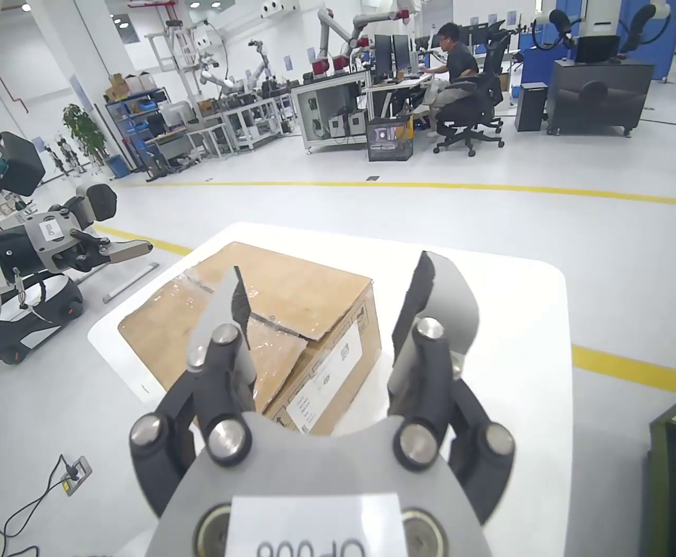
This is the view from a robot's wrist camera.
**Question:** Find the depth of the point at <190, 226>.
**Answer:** about 2.7 m

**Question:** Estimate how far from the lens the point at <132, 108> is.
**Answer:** about 4.3 m

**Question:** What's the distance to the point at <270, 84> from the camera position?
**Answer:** about 4.6 m

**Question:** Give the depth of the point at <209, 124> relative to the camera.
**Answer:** about 4.6 m

